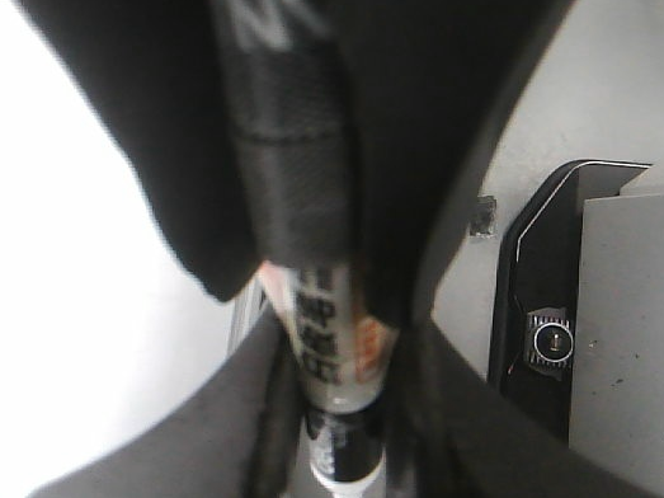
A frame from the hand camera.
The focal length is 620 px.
Prompt: I'd like the distance from the camera to the spot at x=107, y=127. Tell me briefly.
Response: Estimated at 65 mm.

Prompt: Which of the spot at x=491, y=155 or the spot at x=498, y=305 is the shorter distance from the camera? Tell me briefly.
Response: The spot at x=491, y=155, by the look of it.

Prompt: Taking the spot at x=335, y=203 as the closer one, how much farther is the spot at x=610, y=308? Tell me briefly.
Response: The spot at x=610, y=308 is farther by 628 mm.

Prompt: I'd like to know the distance between the spot at x=335, y=203 and the spot at x=107, y=127. Tell me briefly.
Response: Best guess: 25 mm.

